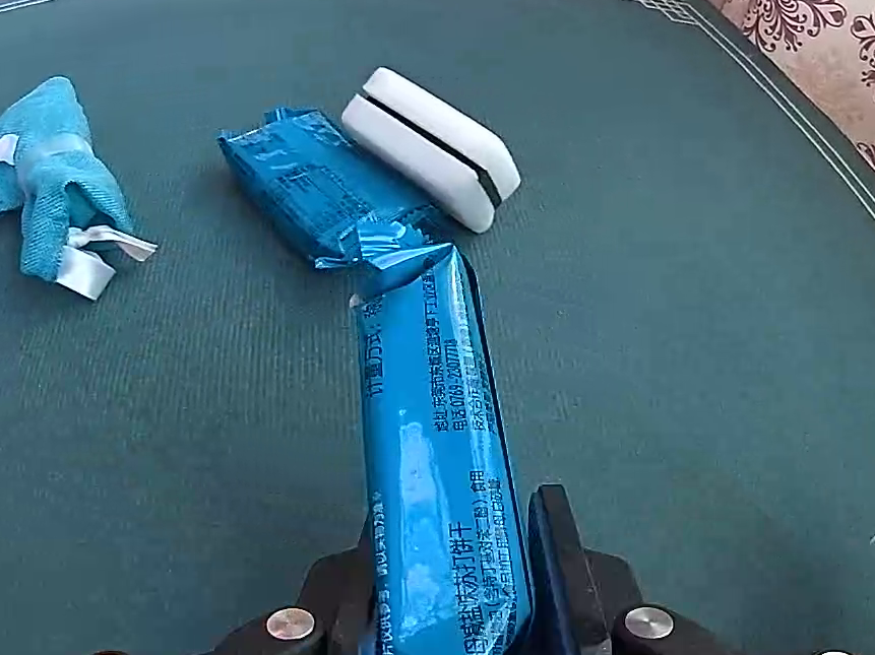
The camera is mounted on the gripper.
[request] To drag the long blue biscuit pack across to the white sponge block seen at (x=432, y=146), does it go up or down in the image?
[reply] Up
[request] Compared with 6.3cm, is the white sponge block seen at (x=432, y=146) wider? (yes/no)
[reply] No
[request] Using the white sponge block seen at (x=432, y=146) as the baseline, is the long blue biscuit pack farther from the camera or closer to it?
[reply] Closer
